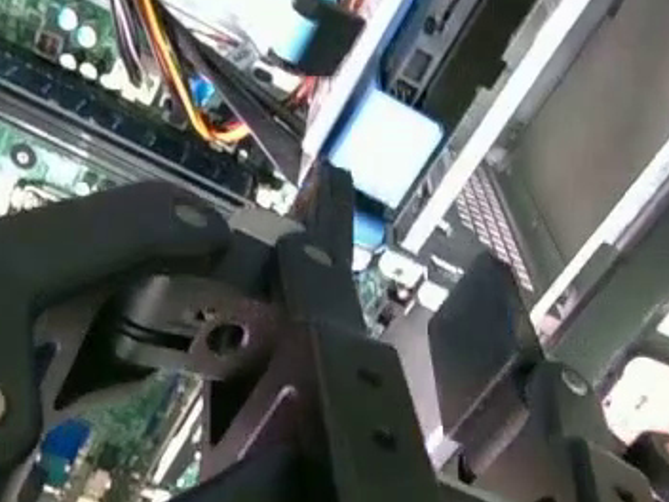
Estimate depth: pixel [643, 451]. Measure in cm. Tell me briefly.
From where the picture was taken, pixel [643, 451] is about 12 cm away.
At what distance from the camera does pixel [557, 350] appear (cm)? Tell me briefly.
Pixel [557, 350] sits 21 cm from the camera.
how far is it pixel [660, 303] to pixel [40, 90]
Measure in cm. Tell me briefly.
A string stretched from pixel [660, 303] to pixel [40, 90] would measure 25 cm.
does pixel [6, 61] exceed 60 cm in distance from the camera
no
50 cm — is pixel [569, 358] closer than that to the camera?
yes
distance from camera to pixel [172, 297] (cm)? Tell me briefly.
The camera sees pixel [172, 297] at a depth of 10 cm.
